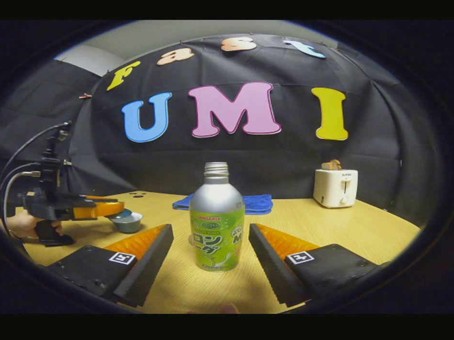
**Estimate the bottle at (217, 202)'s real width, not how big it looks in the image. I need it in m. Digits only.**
0.068

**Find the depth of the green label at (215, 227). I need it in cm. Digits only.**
17.3

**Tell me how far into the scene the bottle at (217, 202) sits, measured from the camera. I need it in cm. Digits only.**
17.6

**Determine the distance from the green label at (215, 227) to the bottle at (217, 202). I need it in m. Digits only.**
0.036

